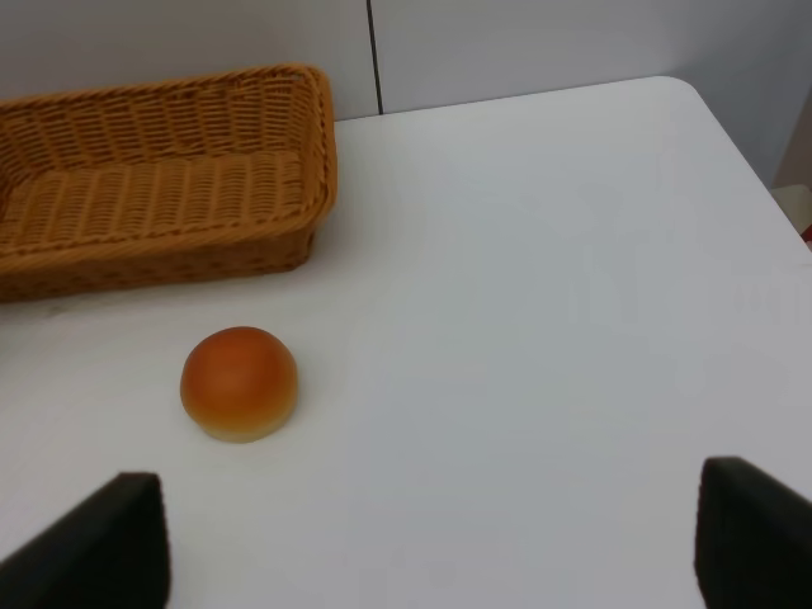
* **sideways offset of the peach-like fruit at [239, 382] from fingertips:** Left 95 mm.
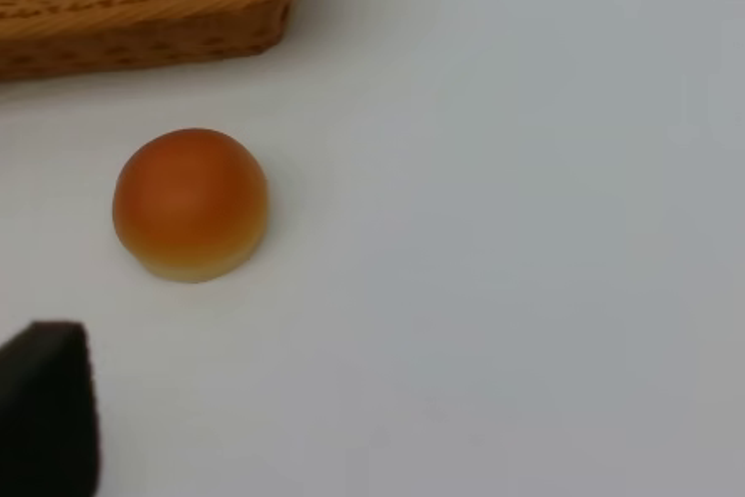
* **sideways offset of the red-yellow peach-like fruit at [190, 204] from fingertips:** Left 95 mm.
